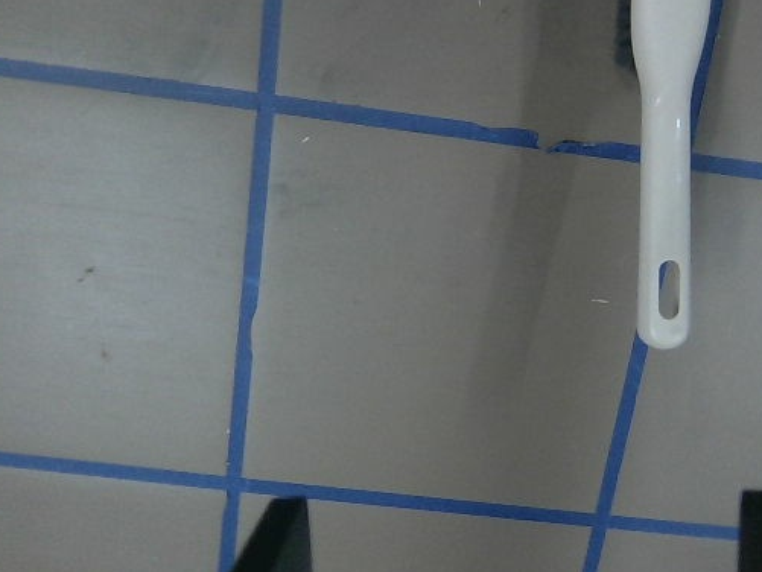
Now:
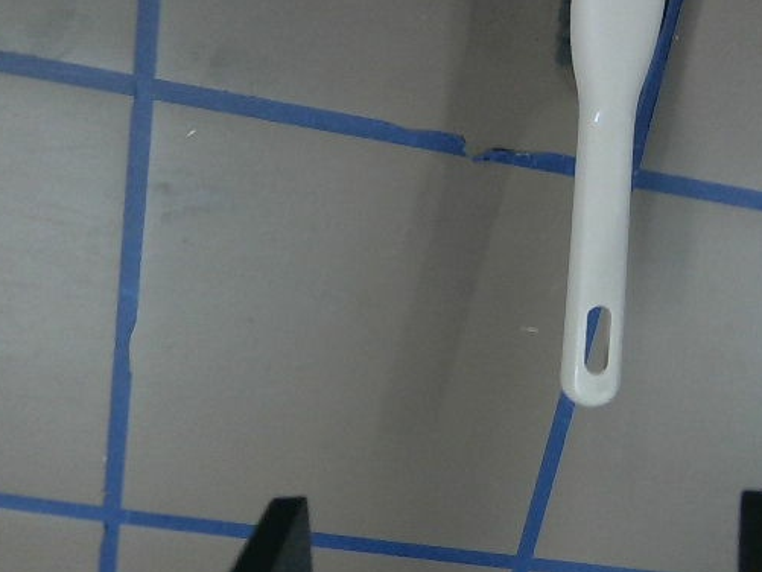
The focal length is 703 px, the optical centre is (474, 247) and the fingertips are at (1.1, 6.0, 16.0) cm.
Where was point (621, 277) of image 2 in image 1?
[686, 237]
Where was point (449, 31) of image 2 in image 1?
[522, 41]
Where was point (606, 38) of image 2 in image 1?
[663, 35]
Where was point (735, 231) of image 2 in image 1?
out of view
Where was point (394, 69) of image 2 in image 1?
[476, 76]
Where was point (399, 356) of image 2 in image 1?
[484, 330]
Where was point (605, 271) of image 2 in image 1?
[672, 231]
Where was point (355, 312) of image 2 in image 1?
[445, 292]
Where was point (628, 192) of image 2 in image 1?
[689, 165]
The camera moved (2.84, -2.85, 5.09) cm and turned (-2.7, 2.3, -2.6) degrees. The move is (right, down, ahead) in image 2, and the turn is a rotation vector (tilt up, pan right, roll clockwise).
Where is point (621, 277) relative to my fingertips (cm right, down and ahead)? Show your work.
Match in image 1: (686, 237)
Lens distortion: small
Corrected for the turn = (686, 237) rotated by (2.7, -2.3, 2.6) degrees = (657, 213)
Disparity in y = 213 − 277 = -64 px
Pixels from centre = 213 − 247 = -34 px
Depth = (focal length × move down − pixels from centre × move ahead) ÷ disparity = (703 × (-2.85) − (-34) × 5.09) ÷ (-64) = (-2003.55 − (-173.06)) ÷ (-64) = -1830.49 ÷ (-64) = 28.6 cm
Right of the camera = (x − centre x) × depth ÷ focal length = (621 − 474) × 28.6 ÷ 703 = 6.0 cm
Down from the camera = (y − centre y) × depth ÷ focal length = (277 − 247) × 28.6 ÷ 703 = 1.2 cm
Offset = (right, down, depth) − fingertips = (6.0, 1.2, 28.6) − (1.1, 6.0, 16.0) = (4.9, -4.8, 12.6) cm
Is that point where the fingertips would close? no
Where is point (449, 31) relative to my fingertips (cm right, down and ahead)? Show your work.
Match in image 1: (522, 41)
Lens distortion: small
Corrected for the turn = (522, 41) rotated by (2.7, -2.3, 2.6) degrees = (504, 7)
Disparity in x = 504 − 449 = 55 px
Pixels from centre = 504 − 474 = 30 px
Depth = (focal length × move right − pixels from centre × move ahead) ÷ disparity = (703 × 2.84 − 30 × 5.09) ÷ 55 = (1996.52 − 152.7) ÷ 55 = 1843.82 ÷ 55 = 33.5 cm
Right of the camera = (x − centre x) × depth ÷ focal length = (449 − 474) × 33.5 ÷ 703 = -1.2 cm
Down from the camera = (y − centre y) × depth ÷ focal length = (31 − 247) × 33.5 ÷ 703 = -10.3 cm
Offset = (right, down, depth) − fingertips = (-1.2, -10.3, 33.5) − (1.1, 6.0, 16.0) = (-2.3, -16.3, 17.5) cm
Is that point where the fingertips would close? no
